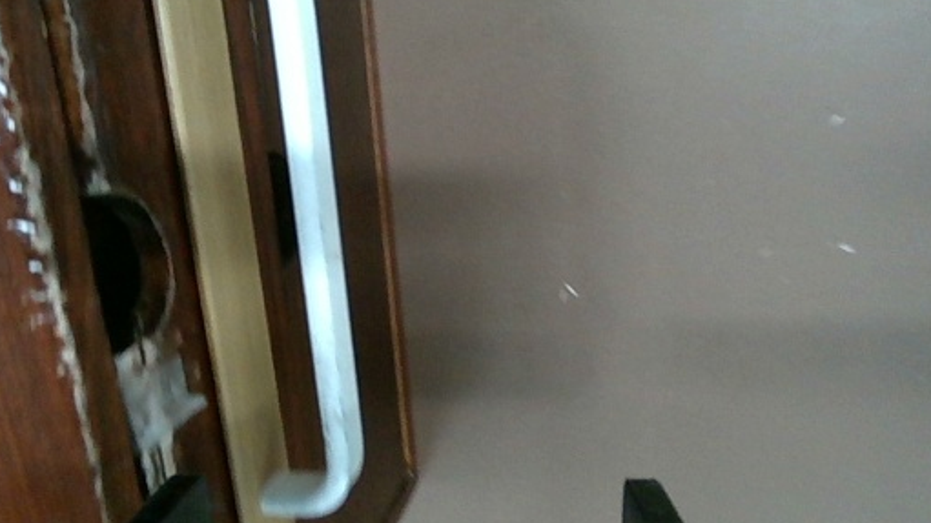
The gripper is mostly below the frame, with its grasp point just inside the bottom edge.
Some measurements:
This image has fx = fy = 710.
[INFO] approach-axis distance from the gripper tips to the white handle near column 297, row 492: 4.2cm
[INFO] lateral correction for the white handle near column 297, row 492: left
